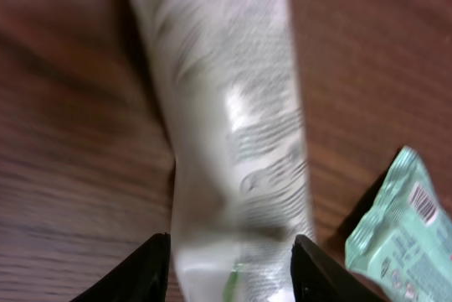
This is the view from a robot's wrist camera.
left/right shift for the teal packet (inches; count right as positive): 4.4
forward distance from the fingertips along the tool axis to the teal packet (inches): 2.3
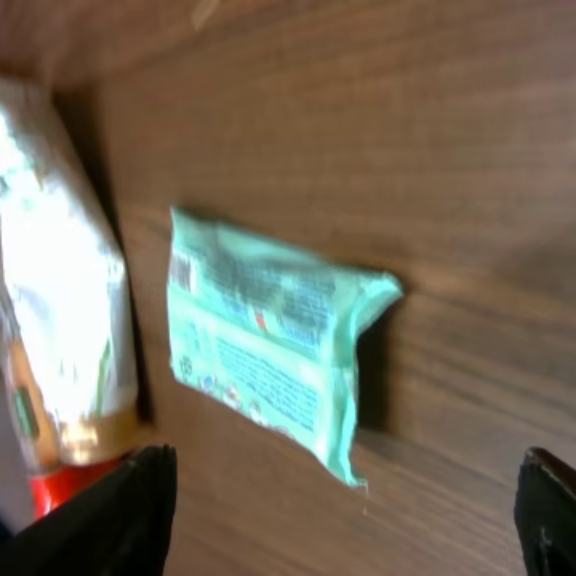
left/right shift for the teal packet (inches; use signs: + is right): -1.1
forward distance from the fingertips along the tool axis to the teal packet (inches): 3.8
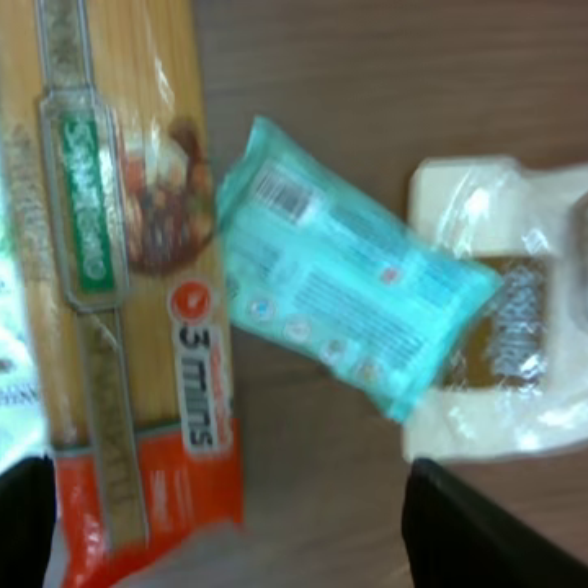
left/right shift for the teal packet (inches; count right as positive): 2.0
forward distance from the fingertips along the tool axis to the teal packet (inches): 5.5
